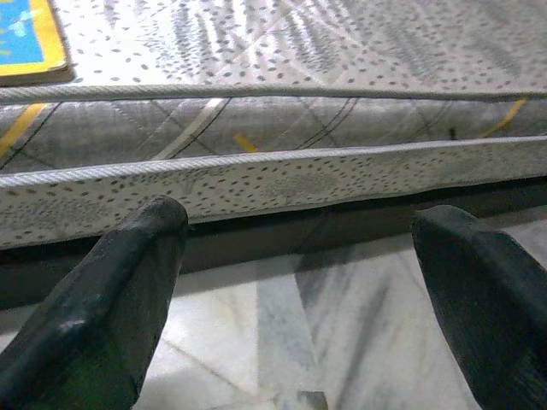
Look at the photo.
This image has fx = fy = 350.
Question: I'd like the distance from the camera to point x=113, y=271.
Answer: Point x=113, y=271 sits about 2.4 inches away.

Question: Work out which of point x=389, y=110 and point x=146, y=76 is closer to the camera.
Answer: Pretty sure it's point x=146, y=76.

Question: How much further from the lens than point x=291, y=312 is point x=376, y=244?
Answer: Just about 5.1 inches.

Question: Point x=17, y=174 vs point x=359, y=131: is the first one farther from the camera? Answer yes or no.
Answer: No.

